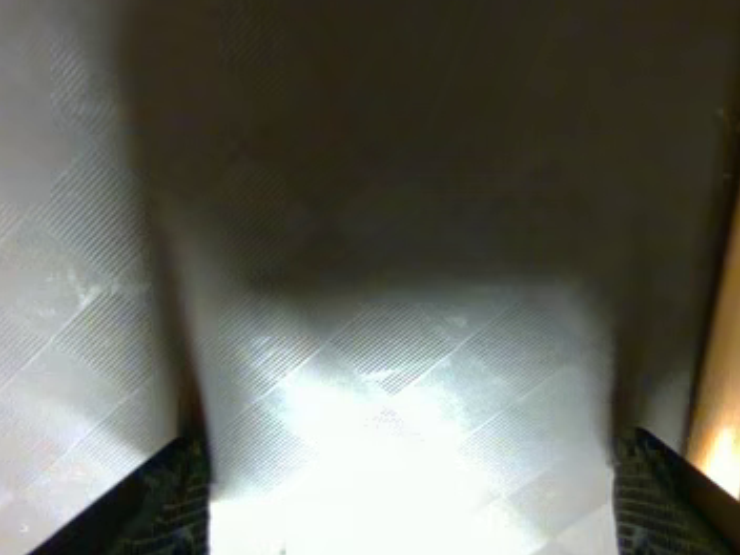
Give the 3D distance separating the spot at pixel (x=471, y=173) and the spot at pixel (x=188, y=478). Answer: approximately 5.7 centimetres
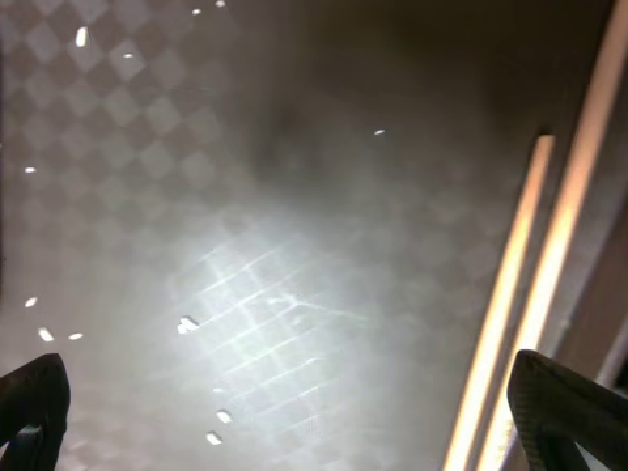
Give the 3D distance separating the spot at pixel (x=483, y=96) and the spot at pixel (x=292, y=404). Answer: approximately 14.8 centimetres
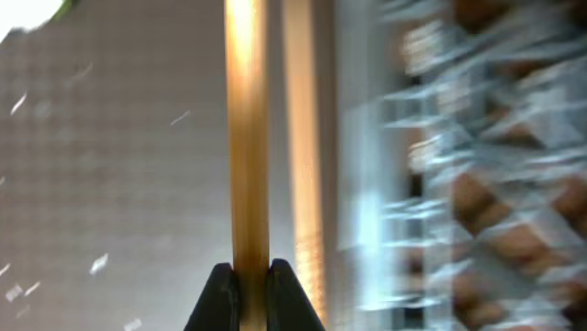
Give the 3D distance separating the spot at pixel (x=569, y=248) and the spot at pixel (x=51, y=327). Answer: approximately 32.9 centimetres
